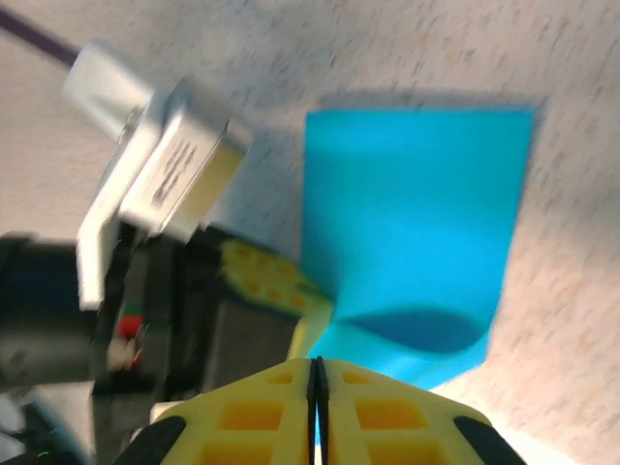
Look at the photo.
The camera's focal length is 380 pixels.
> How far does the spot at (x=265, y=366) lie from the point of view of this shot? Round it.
16 cm.
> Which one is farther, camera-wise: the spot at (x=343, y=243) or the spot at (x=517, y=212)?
The spot at (x=343, y=243).
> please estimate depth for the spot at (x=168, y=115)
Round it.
11 cm.
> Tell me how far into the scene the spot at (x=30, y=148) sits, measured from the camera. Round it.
44 cm.
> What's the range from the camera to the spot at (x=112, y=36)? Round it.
31 cm.
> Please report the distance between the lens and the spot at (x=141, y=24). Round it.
29 cm.
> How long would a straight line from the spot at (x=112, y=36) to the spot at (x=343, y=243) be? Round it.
28 cm.
